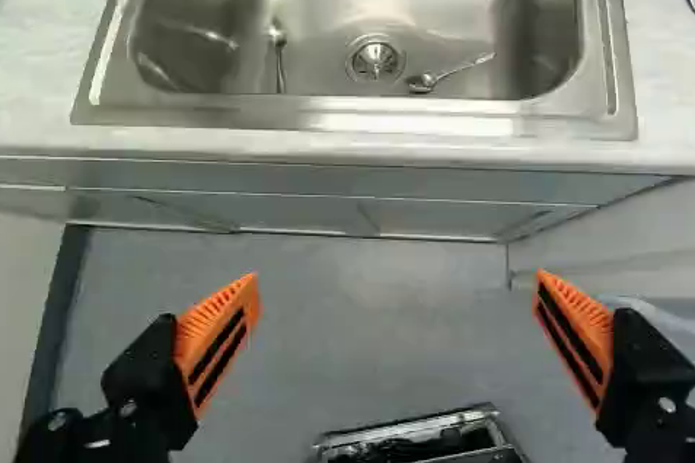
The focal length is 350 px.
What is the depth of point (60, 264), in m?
1.189
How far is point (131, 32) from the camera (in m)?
0.428
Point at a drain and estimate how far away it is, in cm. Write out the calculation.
Location: (375, 61)
Opposite edges: (348, 58), (404, 58)
Apparent span = 404 - 348 = 56 px
Real span: about 10.4 cm
Distance = focal length * real span / apparent span = 350 * 10.4 / 56 = 65.0 cm
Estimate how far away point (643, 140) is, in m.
0.356
